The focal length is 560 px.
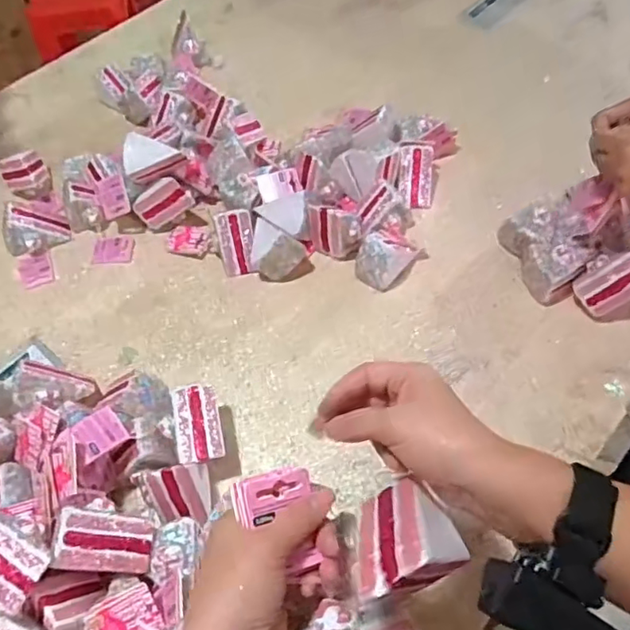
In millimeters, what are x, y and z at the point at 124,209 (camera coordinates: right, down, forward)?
(-278, -154, 823)

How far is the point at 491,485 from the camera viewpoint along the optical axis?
1.064 ft

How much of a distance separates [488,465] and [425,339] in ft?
1.313

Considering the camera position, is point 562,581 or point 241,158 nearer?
point 562,581

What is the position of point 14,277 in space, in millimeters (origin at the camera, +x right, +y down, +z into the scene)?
(-437, -55, 821)

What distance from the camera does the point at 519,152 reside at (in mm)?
906

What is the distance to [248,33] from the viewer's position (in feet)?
3.699

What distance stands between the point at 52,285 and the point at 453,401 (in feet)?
2.147

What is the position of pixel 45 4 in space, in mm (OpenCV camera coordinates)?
(-861, -994, 1806)

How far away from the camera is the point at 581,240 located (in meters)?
0.735

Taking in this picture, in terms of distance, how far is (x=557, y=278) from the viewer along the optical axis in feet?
2.306

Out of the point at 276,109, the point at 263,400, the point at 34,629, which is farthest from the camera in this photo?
the point at 276,109

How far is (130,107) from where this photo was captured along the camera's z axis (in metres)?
0.968

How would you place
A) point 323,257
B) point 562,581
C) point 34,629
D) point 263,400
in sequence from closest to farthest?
1. point 562,581
2. point 34,629
3. point 263,400
4. point 323,257

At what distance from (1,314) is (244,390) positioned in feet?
1.218

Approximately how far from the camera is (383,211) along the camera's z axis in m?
0.795

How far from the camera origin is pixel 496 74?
101.7 cm

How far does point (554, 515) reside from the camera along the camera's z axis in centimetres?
31.1

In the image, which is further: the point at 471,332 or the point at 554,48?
the point at 554,48

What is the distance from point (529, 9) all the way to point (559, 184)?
18.77 inches

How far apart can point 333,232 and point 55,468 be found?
0.434 m

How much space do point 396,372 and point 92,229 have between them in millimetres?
628

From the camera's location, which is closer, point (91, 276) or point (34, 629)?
point (34, 629)
